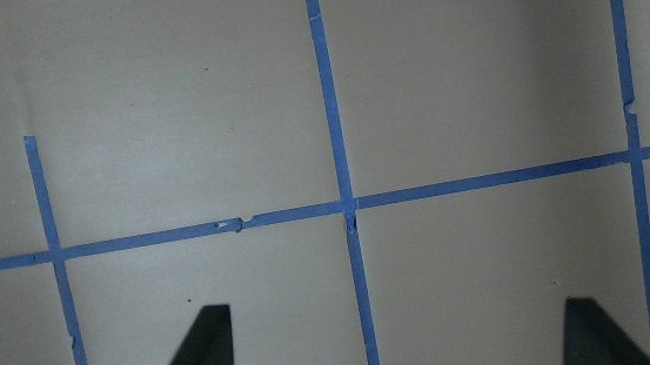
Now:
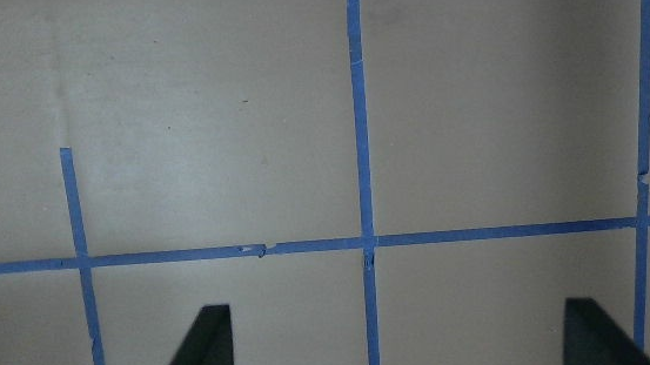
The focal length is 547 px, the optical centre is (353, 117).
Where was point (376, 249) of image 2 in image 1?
[357, 212]
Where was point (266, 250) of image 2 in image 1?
[243, 224]
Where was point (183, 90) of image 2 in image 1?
[143, 64]
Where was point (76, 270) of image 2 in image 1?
[50, 264]
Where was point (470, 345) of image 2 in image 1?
[470, 308]
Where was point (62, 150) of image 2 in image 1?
[26, 139]
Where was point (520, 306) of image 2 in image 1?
[517, 261]
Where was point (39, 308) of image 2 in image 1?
[16, 308]
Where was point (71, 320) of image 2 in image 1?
[49, 319]
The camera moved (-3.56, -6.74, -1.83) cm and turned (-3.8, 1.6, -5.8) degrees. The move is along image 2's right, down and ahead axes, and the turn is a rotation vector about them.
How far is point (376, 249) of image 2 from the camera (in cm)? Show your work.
Same point in image 1: (357, 212)
Lens distortion: small
With the camera's turn undone = (357, 212) rotated by (3.8, -1.6, 5.8) degrees = (334, 174)
Disparity in y = 174 - 249 = -75 px
Pixels from centre = 174 - 117 = 57 px
Depth = (focal length · move down - pixels from centre · move ahead) / disparity = (547 · (-6.74) - 57 · (-1.83)) / (-75) = (-3686.78 - (-104.31)) / (-75) = -3582.47 / (-75) = 47.8 cm
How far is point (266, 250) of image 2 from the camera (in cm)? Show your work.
Same point in image 1: (243, 224)
Lens distortion: small
With the camera's turn undone = (243, 224) rotated by (3.8, -1.6, 5.8) degrees = (220, 175)
Disparity in y = 175 - 250 = -75 px
Pixels from centre = 175 - 117 = 58 px
Depth = (focal length · move down - pixels from centre · move ahead) / disparity = (547 · (-6.74) - 58 · (-1.83)) / (-75) = (-3686.78 - (-106.14)) / (-75) = -3580.64 / (-75) = 47.7 cm
